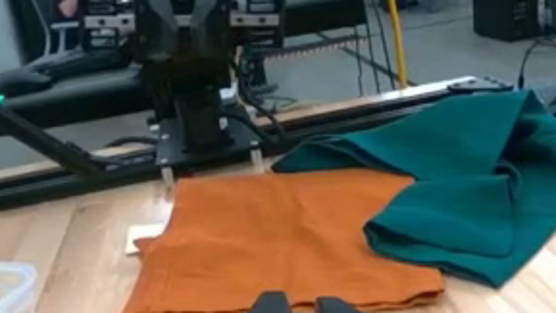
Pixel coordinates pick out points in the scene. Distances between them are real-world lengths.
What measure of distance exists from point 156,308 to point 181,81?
33.7cm

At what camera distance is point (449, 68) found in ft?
13.165

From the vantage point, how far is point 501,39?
15.148 ft

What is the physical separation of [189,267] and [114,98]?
2.076ft

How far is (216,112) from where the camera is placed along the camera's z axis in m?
0.738

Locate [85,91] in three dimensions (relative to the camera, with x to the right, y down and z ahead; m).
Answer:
(-0.326, -0.109, 1.049)

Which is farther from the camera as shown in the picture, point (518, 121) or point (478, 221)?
point (518, 121)

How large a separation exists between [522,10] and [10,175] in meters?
4.345

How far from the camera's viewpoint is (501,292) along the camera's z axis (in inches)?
16.61

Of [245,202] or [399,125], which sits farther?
[399,125]

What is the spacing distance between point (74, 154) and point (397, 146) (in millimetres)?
374

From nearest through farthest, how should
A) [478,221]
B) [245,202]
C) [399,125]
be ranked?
[478,221] → [245,202] → [399,125]

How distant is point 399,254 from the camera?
1.553 feet

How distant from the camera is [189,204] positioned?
588 millimetres

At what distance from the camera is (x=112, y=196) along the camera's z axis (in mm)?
711

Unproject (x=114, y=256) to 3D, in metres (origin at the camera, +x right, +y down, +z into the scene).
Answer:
(-0.150, 0.092, 0.558)

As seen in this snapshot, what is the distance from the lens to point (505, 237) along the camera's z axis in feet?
1.562

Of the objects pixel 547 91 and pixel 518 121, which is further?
pixel 547 91

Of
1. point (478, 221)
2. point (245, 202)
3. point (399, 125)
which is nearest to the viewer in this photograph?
point (478, 221)

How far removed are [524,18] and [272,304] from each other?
4855 mm

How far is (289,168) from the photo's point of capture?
64.1 cm

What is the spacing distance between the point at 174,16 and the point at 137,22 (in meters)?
0.033

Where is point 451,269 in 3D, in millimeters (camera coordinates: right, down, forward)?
(123, 82, 454)
